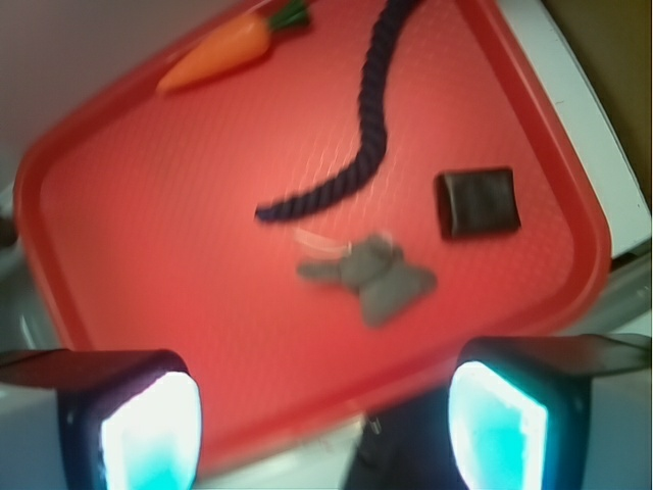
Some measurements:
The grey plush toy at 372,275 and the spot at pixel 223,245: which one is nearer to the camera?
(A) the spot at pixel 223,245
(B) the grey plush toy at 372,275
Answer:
(B)
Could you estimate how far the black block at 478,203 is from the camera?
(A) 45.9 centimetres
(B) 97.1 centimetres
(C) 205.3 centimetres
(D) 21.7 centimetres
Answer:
(D)
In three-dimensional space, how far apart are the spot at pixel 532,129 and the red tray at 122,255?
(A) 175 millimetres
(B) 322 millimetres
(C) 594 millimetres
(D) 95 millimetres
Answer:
(B)
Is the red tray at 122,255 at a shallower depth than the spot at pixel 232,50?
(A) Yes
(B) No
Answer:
(B)
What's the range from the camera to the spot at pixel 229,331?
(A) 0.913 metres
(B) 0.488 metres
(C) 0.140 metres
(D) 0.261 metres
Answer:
(D)
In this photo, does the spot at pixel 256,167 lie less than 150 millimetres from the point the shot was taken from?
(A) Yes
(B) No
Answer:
(B)
